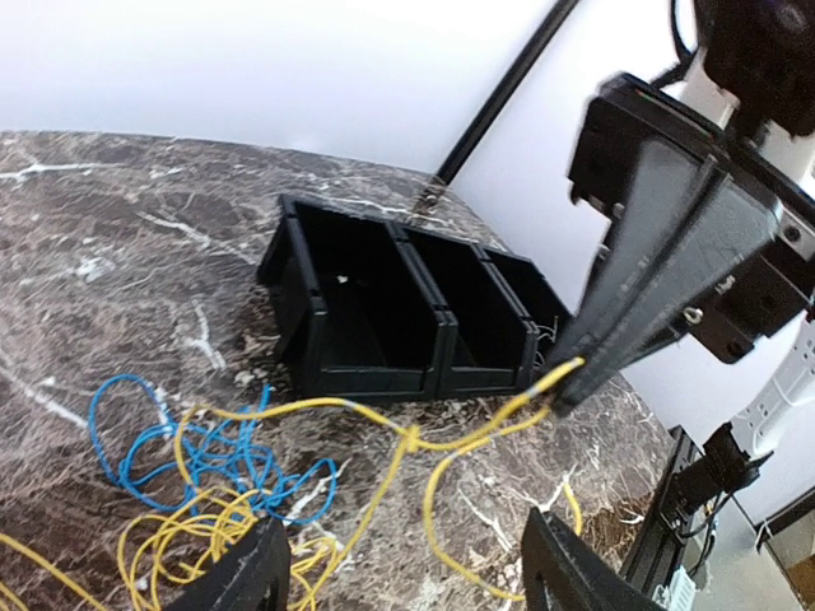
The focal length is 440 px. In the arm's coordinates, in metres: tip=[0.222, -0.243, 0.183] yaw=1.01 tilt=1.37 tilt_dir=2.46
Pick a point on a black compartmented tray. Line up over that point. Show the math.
Black compartmented tray: at (395, 311)
Where the gripper would land: below the picture
Offset right in the picture ≈ 0.067 m
Offset up in the picture ≈ 0.273 m
Picture right, in the arm's axes = (cos(yaw), sin(yaw)) = (cos(1.01), sin(1.01)) = (0.532, 0.847)
Picture up, in the arm's axes = (-sin(yaw), cos(yaw)) = (-0.847, 0.532)
Move = offset right × picture right + offset up × picture up = 0.067 × (0.532, 0.847) + 0.273 × (-0.847, 0.532) = (-0.196, 0.202) m
New position = tip + move = (0.222, -0.243) + (-0.196, 0.202) = (0.026, -0.041) m
Length of the move = √((-0.196)² + 0.202²) = 0.281 m
Lined up already (within 0.02 m)? 0.281 ≥ 0.02, so no
